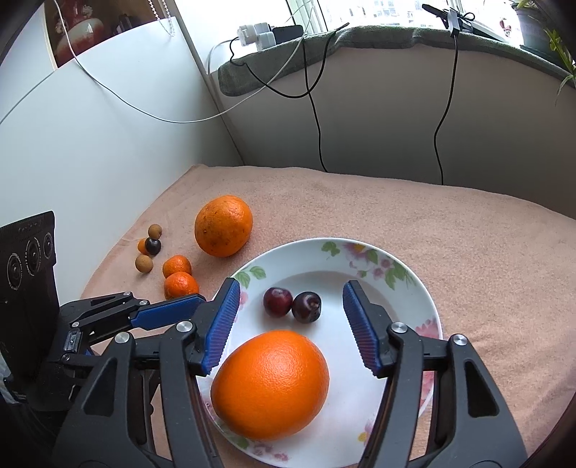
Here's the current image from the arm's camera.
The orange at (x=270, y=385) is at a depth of 87 mm.
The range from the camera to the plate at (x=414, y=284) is 133 mm.
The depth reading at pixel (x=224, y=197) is 239 mm.
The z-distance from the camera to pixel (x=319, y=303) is 157 mm.
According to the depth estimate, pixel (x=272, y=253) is 193 mm from the camera.
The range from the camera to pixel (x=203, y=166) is 458 mm.
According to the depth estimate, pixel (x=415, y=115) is 280 mm from the camera.
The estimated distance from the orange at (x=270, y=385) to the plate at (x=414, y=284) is 112 mm.
